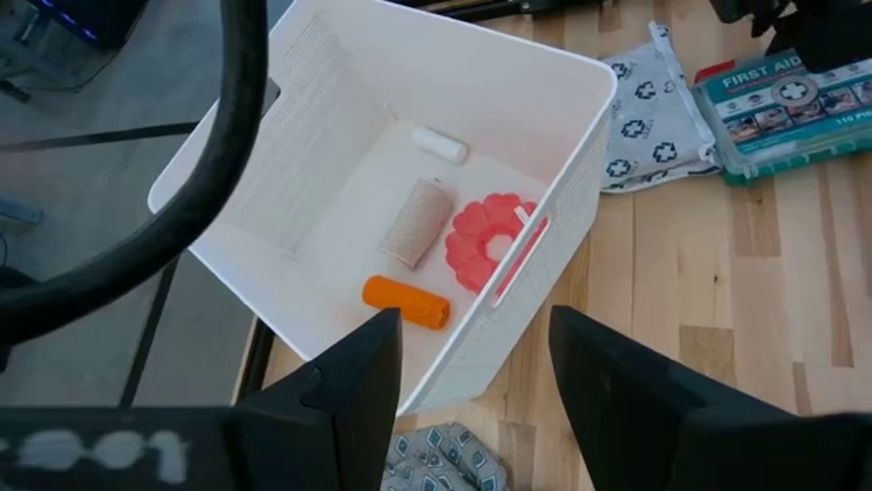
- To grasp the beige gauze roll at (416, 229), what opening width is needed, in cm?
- Looks like 5.4 cm.
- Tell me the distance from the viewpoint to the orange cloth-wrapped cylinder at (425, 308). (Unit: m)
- Maybe 0.504 m.
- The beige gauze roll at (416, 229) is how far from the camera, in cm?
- Somewhere near 53.6 cm.
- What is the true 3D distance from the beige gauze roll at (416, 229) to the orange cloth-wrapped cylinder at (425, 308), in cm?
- approx 9.8 cm
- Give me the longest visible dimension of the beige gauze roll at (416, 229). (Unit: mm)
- That's around 104 mm.
